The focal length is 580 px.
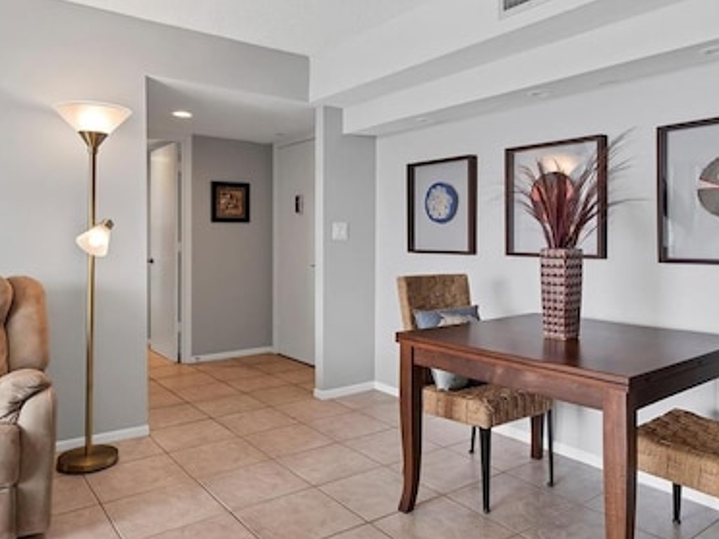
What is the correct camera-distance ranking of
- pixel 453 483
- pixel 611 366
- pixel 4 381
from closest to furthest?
pixel 611 366, pixel 4 381, pixel 453 483

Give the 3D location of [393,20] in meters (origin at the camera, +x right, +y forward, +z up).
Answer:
(0.20, 3.28, 1.46)

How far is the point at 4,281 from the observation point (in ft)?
9.29

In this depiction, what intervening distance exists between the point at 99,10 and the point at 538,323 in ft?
9.71

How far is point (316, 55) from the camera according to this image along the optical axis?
397 cm

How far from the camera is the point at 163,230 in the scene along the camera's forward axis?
582cm

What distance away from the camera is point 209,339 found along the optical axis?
5.54m

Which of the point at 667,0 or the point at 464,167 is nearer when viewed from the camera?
the point at 667,0

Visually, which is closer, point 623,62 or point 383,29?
point 623,62

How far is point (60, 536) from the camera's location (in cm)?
237

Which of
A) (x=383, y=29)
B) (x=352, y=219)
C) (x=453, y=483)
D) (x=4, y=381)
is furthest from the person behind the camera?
(x=352, y=219)

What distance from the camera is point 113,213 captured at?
3351 mm

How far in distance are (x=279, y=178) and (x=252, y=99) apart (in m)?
1.84

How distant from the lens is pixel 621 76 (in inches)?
106

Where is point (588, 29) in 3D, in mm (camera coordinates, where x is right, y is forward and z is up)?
(1053, 2582, 1105)

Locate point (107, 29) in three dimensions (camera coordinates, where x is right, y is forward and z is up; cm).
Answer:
(-144, 325, 138)

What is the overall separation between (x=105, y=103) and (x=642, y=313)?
118 inches

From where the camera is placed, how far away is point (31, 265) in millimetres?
3109

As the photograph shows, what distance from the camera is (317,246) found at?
14.1ft

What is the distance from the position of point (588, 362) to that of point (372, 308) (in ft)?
8.80

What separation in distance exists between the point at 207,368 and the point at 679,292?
154 inches

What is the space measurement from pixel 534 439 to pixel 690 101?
189 centimetres
